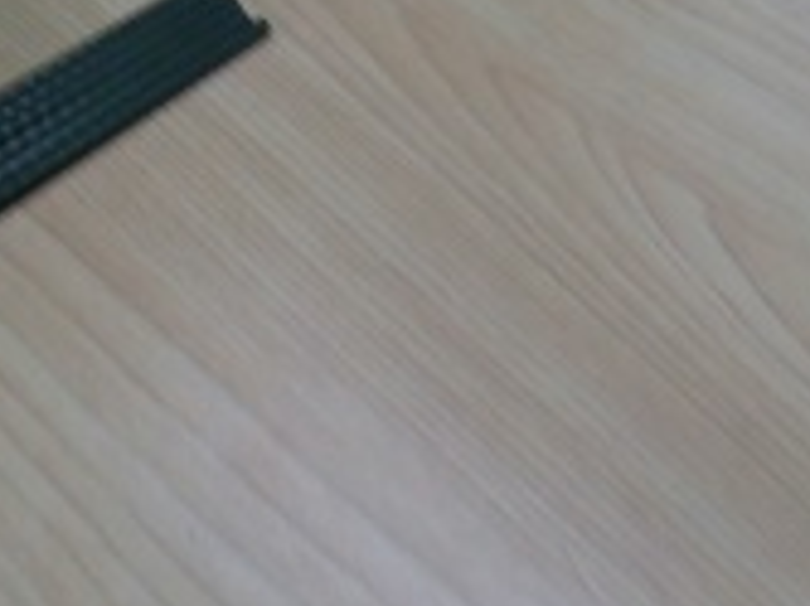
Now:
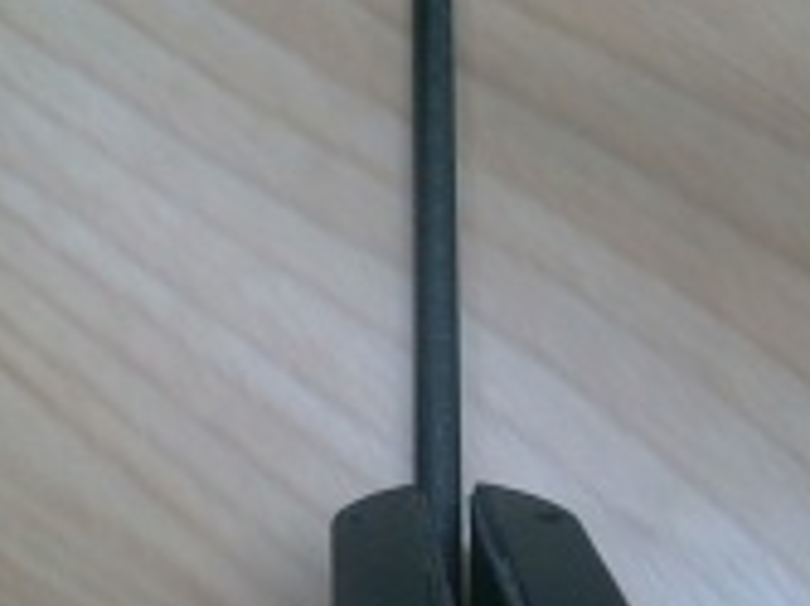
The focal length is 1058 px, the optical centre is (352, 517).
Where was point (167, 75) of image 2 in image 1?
out of view
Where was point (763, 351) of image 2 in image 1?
out of view
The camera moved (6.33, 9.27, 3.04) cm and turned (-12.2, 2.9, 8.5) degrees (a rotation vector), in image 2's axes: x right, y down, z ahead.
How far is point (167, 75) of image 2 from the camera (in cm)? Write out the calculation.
Same point in image 1: out of view, so can't triangulate
Estimated depth ≈ 13.3 cm
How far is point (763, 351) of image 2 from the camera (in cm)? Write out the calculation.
Same point in image 1: out of view, so can't triangulate
Estimated depth ≈ 11.9 cm
